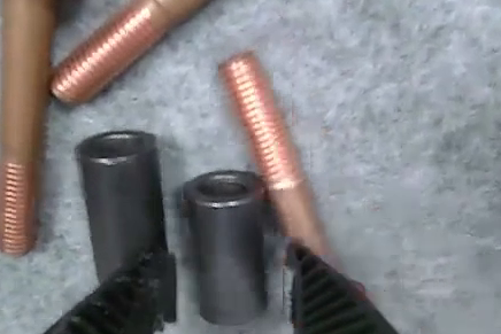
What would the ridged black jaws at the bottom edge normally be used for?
Gripping and picking up objects.
Okay, and how long is the dark sleeve located at [228, 240]? Use centimeters.
3.7
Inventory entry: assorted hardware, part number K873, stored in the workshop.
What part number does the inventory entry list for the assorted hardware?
The inventory entry lists part number K873.
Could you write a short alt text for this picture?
Dark metal tubes and coppery threaded rods lie on a mottled grey surface in front of a gripper.
At what distance from the camera does the object located at [23, 98] appear? Use centimeters.
10.6
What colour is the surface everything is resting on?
The surface is a mottled grey.
